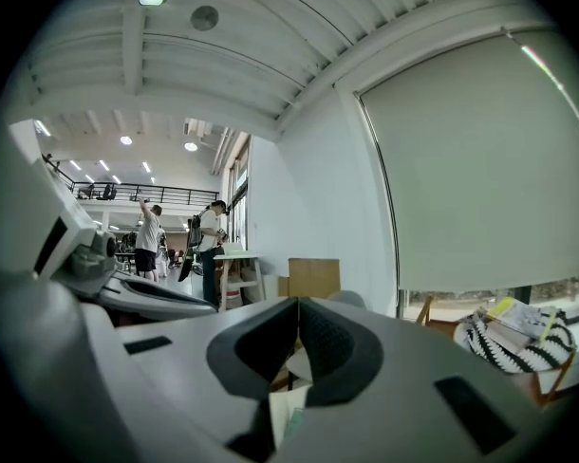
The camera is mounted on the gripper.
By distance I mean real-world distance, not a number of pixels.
line length the point at (x=339, y=251) to the point at (x=288, y=240) - 69 centimeters
nearer of the point at (x=401, y=286) and the point at (x=430, y=207) - The point at (x=430, y=207)
straight-line distance the point at (x=363, y=254) to the point at (x=174, y=182) - 750 centimeters
direct distance the point at (x=430, y=207)–the point at (x=268, y=214) - 183 centimeters
farther from lens, the point at (x=363, y=254) or the point at (x=174, y=182) - The point at (x=174, y=182)
estimated depth of the point at (x=339, y=251) - 106 centimeters
